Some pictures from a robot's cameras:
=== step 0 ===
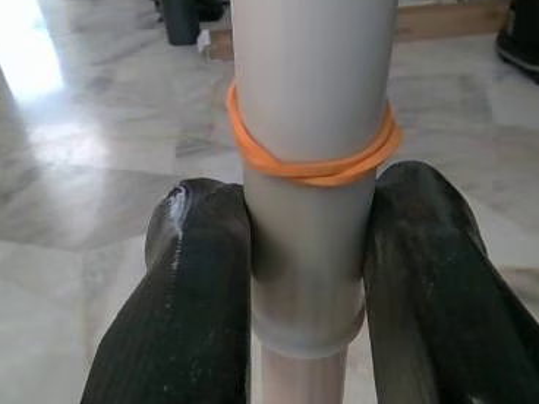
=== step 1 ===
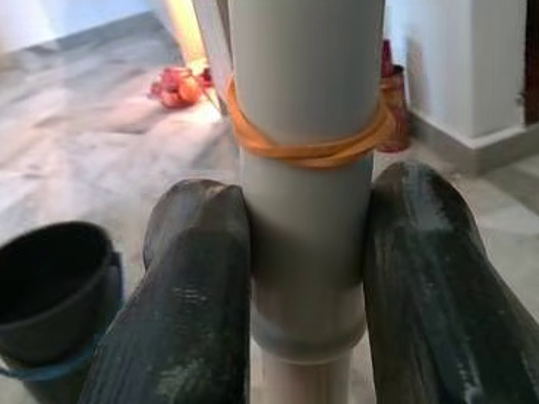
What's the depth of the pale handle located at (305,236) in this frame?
~8.9 centimetres
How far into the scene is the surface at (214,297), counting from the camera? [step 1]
~6.8 centimetres
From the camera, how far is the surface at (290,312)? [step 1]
~10.0 centimetres
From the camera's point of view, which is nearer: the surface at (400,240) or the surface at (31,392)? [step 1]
the surface at (400,240)
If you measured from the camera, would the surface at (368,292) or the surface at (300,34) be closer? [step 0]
the surface at (300,34)
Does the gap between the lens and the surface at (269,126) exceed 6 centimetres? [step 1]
yes
